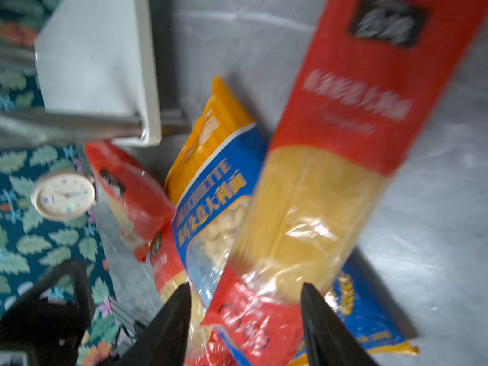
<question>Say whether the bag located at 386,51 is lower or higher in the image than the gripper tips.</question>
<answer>In the image, the bag located at 386,51 appears higher than the gripper tips.</answer>
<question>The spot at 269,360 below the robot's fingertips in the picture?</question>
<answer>Yes.</answer>
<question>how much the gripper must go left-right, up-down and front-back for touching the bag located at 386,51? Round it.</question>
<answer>It needs 8 cm right, 10 cm up and 7 cm forward.</answer>
